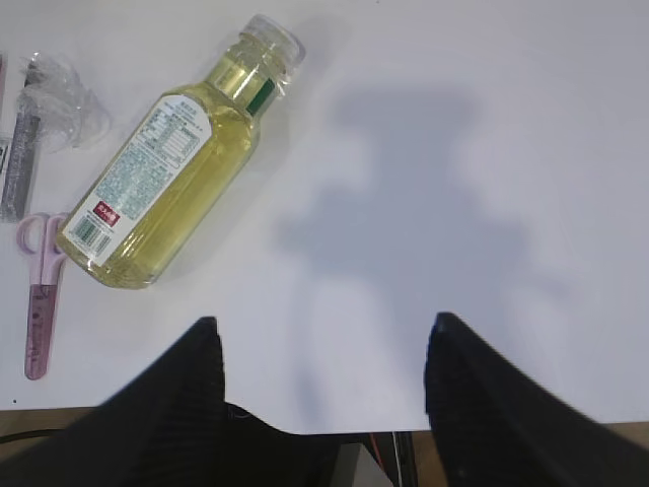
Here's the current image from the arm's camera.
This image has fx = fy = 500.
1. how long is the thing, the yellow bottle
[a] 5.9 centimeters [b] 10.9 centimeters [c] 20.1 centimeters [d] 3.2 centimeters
[c]
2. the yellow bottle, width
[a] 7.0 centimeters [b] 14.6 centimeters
[a]
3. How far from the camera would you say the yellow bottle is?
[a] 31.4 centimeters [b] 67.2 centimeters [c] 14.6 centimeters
[a]
